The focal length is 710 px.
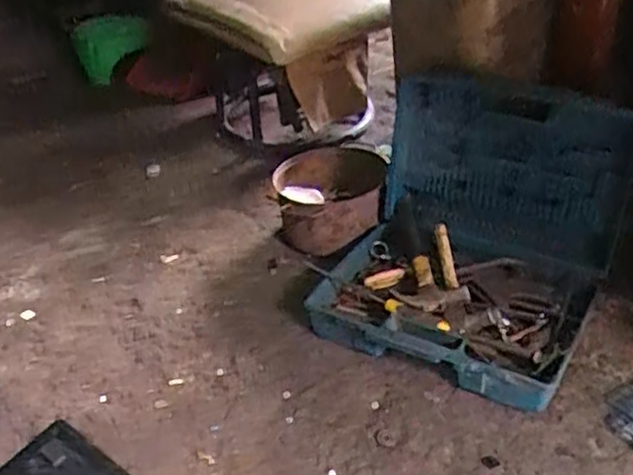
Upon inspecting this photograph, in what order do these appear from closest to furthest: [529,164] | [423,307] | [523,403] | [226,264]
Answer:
[523,403] < [423,307] < [529,164] < [226,264]

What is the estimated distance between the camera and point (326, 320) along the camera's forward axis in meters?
1.162

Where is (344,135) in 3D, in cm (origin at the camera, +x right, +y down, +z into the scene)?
(6.5, -23.3, 162.5)

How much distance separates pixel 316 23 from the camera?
1389mm

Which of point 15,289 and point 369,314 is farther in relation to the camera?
point 15,289

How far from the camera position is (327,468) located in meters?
0.967

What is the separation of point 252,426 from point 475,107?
0.636 metres

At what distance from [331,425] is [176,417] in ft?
0.773

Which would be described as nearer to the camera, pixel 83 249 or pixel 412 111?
pixel 412 111

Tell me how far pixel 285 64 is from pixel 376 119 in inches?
18.84

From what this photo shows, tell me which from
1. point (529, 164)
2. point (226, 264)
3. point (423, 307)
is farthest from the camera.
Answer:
point (226, 264)

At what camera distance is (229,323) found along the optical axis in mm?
1202

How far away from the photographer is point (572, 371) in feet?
3.461

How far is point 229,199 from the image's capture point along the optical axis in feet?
5.411

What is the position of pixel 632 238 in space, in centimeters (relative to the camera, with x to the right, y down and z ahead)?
(51.9, 0.2, 115.0)

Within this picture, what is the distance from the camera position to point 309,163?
54.47 inches

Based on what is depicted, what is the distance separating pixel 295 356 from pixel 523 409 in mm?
367

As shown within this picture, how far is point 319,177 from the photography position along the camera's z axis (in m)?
1.400

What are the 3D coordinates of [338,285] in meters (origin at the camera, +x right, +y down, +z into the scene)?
(0.037, 0.082, 1.199)

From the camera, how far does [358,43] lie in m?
1.550

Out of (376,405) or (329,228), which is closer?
(376,405)

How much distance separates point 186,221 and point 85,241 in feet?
0.666

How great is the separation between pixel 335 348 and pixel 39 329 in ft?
1.631
